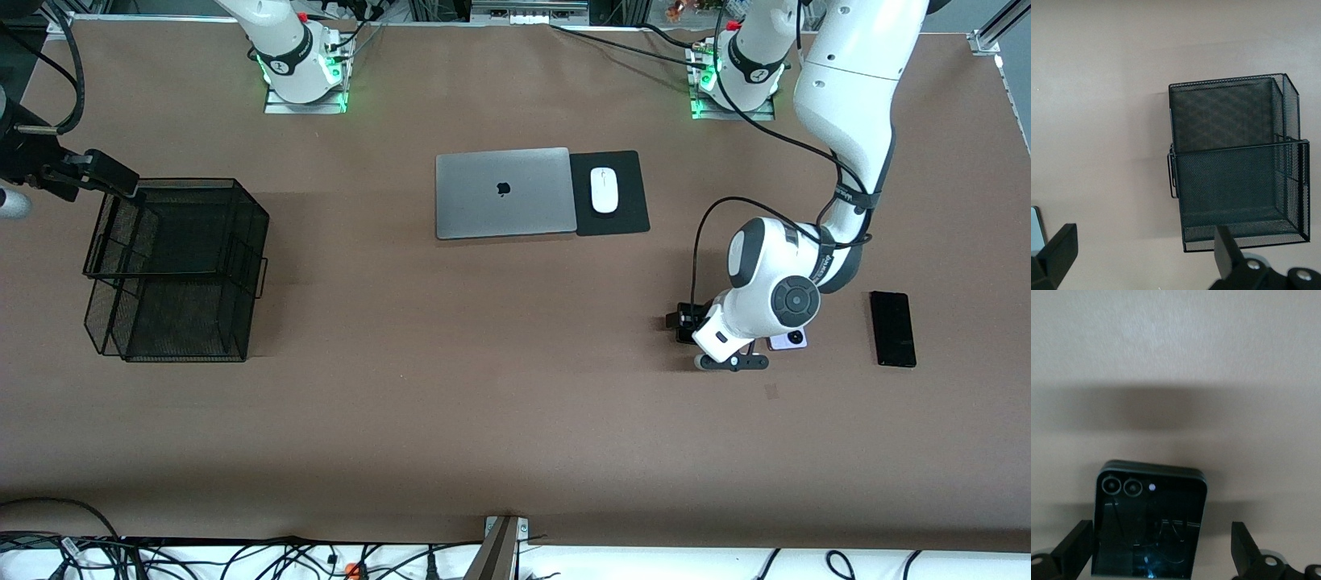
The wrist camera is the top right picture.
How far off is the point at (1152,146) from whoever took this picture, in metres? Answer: about 0.577 m
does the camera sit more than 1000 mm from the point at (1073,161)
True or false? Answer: false
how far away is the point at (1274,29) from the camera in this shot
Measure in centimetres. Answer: about 54.4 cm
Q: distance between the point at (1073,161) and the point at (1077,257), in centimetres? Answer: about 26.9 cm
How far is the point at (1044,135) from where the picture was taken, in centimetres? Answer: about 56.5 cm
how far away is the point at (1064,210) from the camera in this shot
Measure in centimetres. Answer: about 59.7 cm
